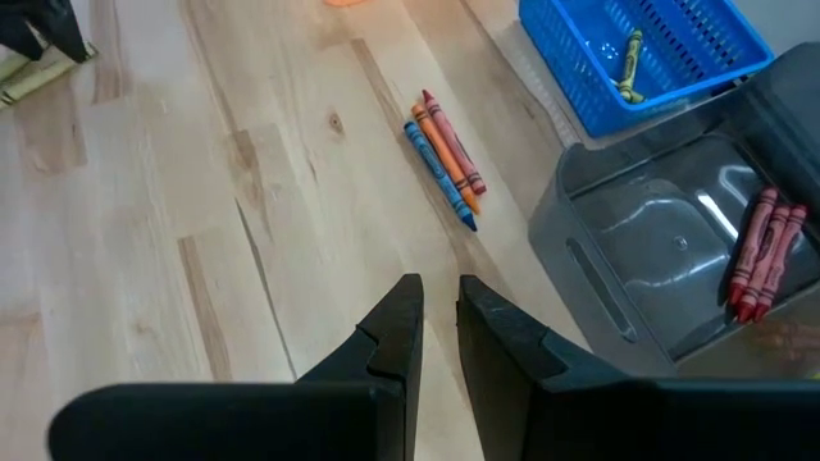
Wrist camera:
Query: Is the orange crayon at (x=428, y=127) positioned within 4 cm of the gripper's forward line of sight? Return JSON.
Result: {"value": true}
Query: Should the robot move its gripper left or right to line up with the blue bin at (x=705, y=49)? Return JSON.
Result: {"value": "right"}
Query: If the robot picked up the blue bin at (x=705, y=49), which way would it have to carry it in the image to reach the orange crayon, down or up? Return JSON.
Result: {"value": "down"}
